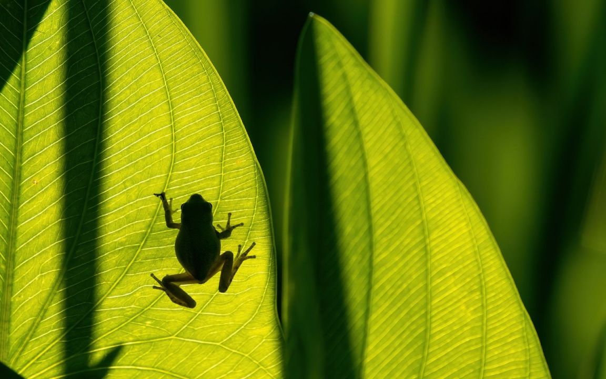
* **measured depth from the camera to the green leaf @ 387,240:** 25 cm
